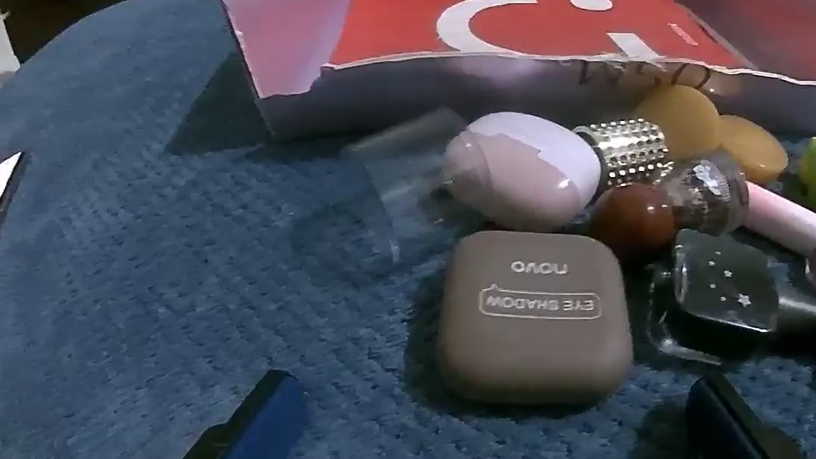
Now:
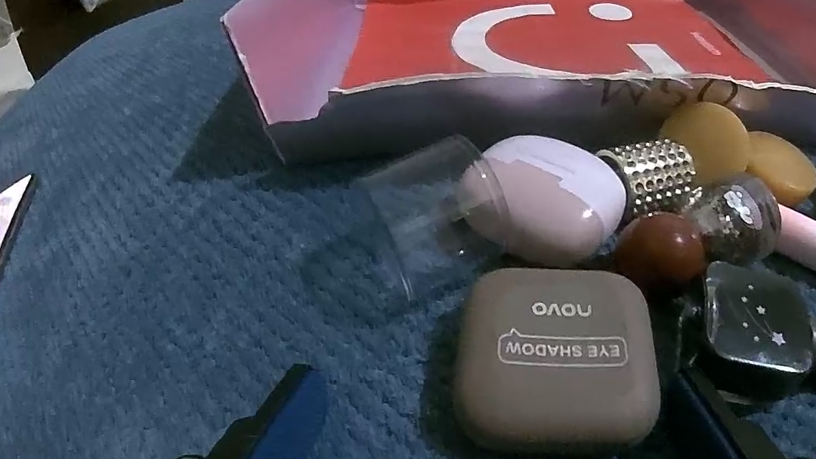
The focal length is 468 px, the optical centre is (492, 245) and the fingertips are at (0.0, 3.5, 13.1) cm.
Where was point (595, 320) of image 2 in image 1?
[570, 278]
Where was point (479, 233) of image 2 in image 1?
[461, 201]
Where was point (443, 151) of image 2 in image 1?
[428, 124]
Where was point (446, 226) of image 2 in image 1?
[429, 195]
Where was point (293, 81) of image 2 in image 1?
[285, 59]
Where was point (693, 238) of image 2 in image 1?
[664, 208]
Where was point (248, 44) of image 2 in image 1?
[244, 23]
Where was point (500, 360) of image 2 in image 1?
[481, 312]
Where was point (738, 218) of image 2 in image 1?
[707, 190]
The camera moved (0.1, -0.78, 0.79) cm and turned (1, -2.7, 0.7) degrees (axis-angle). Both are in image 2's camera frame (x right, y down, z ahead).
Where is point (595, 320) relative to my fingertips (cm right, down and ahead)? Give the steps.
In image 1: (570, 278)
Lens distortion: small
Without the rotation = (570, 278) rotated by (-1, 2.7, -0.7) degrees = (593, 285)
Parallax in y = 285 − 320 = -35 px
Pixels from centre = 285 − 245 = 40 px
Depth = (focal length × move down − pixels from centre × move ahead) ÷ parallax = (468 × (-0.78) − 40 × 0.79) ÷ (-35) = (-365.04 − 31.6) ÷ (-35) = -396.64 ÷ (-35) = 11.3 cm
Right of the camera = (x − centre x) × depth ÷ focal length = (595 − 492) × 11.3 ÷ 468 = 2.5 cm
Down from the camera = (y − centre y) × depth ÷ focal length = (320 − 245) × 11.3 ÷ 468 = 1.8 cm
From the fingertips = (right, down, depth) − fingertips = (2.5, 1.8, 11.3) − (0.0, 3.5, 13.1) = (2.5, -1.7, -1.8) cm
Would the fingertips close on that exact spot? no
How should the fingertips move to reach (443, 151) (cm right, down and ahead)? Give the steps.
In image 1: (428, 124)
Lens distortion: too large to triangulate
Depth by eye ≈ 13.2 cm
Right of the camera = (x − centre x) × depth ÷ focal length = (443 − 492) × 13.2 ÷ 468 = -1.4 cm
Down from the camera = (y − centre y) × depth ÷ focal length = (151 − 245) × 13.2 ÷ 468 = -2.7 cm
From the fingertips = (right, down, depth) − fingertips = (-1.4, -2.7, 13.2) − (0.0, 3.5, 13.1) = (-1.4, -6.2, 0.1) cm
Would the fingertips close on that exact spot? no
